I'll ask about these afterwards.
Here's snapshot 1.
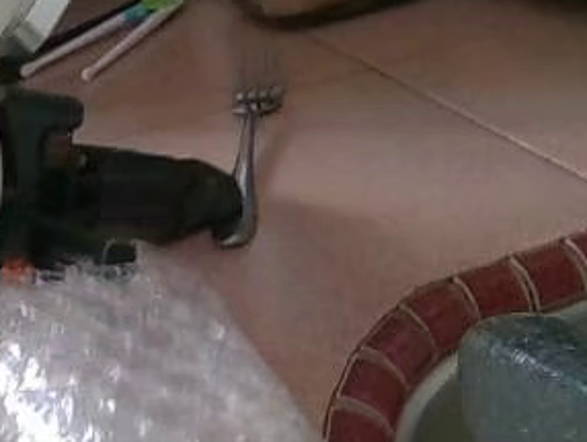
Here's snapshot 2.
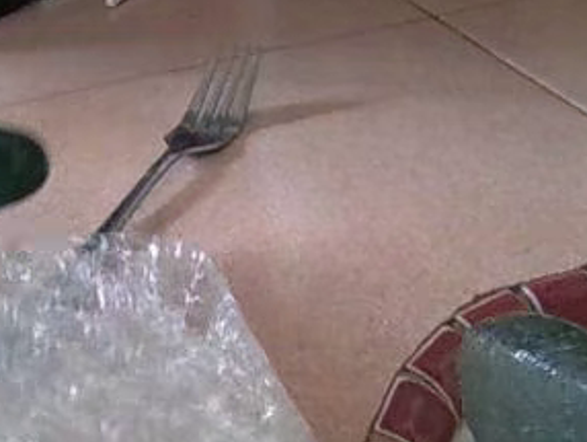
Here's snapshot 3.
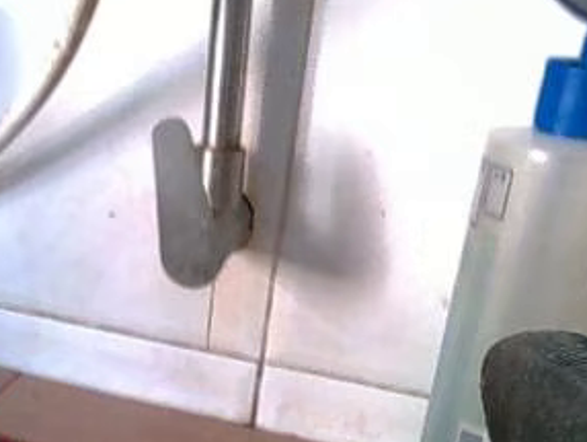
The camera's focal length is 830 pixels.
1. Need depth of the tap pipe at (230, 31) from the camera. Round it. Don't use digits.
thirty-five centimetres
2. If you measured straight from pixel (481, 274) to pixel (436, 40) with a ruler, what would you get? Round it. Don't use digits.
eleven centimetres
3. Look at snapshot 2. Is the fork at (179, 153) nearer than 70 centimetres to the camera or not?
yes
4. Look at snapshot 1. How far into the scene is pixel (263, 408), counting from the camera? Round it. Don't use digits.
seventeen centimetres
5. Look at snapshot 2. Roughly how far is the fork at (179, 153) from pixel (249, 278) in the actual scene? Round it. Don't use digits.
eight centimetres
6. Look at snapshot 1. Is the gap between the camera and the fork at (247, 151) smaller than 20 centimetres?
no
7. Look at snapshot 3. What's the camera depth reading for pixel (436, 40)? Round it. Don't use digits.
thirty-eight centimetres
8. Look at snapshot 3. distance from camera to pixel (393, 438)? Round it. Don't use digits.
forty-two centimetres
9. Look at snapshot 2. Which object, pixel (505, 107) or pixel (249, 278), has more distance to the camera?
pixel (505, 107)
